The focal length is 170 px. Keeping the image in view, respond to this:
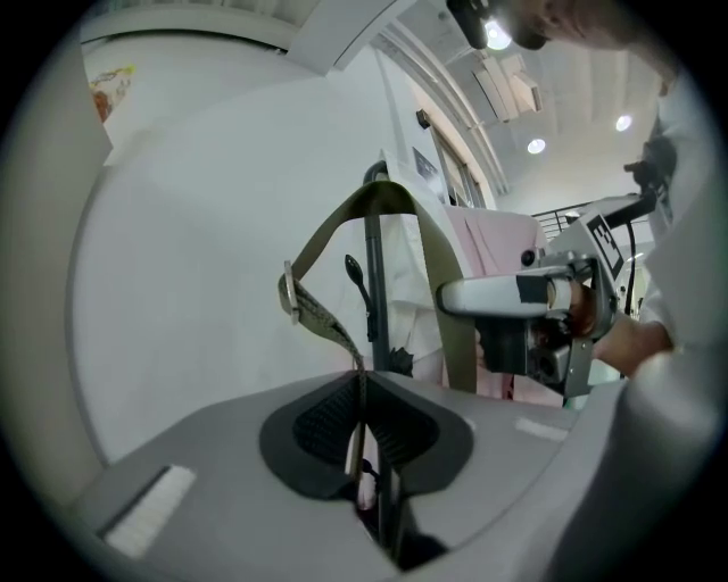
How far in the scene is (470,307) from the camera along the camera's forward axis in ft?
0.374

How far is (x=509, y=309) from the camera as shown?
97 millimetres
